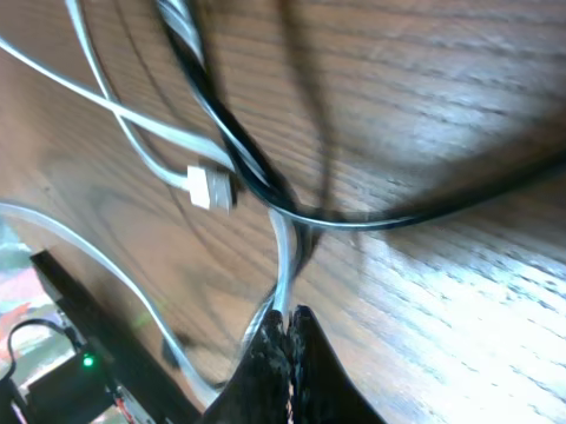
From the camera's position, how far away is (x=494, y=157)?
0.255 feet

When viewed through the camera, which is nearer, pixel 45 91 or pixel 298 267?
pixel 298 267

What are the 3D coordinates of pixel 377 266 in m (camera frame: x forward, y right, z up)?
(0.112, 0.028, -0.016)

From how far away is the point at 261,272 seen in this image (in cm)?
15.7

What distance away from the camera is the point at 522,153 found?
0.242 feet

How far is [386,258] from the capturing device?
0.356 ft

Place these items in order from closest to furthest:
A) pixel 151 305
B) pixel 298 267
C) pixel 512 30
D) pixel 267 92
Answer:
pixel 512 30, pixel 267 92, pixel 298 267, pixel 151 305

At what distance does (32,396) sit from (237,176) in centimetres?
34.3

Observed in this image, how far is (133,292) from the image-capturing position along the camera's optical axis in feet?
0.96

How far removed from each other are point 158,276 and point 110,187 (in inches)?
2.46

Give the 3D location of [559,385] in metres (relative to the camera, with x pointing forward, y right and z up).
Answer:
(0.089, 0.064, -0.041)

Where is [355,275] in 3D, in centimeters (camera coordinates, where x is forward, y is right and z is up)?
(12.0, 2.3, -2.0)

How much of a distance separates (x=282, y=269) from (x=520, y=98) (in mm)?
96

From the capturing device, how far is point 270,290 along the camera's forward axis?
0.516 feet

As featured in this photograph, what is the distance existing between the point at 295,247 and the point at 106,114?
0.415 feet

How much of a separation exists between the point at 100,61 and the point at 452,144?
0.16 meters

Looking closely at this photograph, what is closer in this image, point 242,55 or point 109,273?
point 242,55

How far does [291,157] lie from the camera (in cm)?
11.7

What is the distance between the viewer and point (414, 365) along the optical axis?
0.12m

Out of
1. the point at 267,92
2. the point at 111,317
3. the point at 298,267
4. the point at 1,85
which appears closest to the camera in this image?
the point at 267,92

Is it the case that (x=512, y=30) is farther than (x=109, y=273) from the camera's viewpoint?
No

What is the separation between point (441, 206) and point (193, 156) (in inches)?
3.90

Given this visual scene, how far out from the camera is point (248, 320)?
0.18 metres
